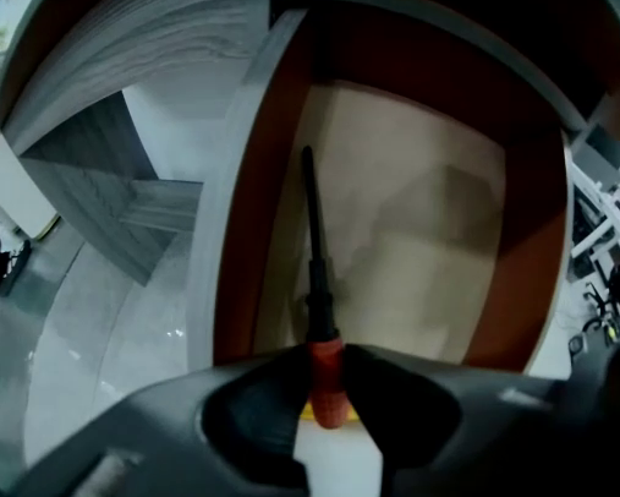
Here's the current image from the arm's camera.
What's the depth of the spot at pixel column 380, row 169 in this frame?
1. 22.5 centimeters
2. 5.9 centimeters
3. 3.0 centimeters
4. 11.6 centimeters
4
Can you tell if the spot at pixel column 434, row 307 is more than 30 centimeters away from the camera?
1. Yes
2. No
2
What's the distance to the spot at pixel column 402, row 146 from the camera position?
1. 2.4 centimeters
2. 6.8 centimeters
3. 4.0 centimeters
4. 11.4 centimeters
4
how far is the spot at pixel column 421, row 208 from the spot at pixel column 380, row 169 in real life
1. 3.9 centimeters
2. 2.3 centimeters
3. 1.3 centimeters
1
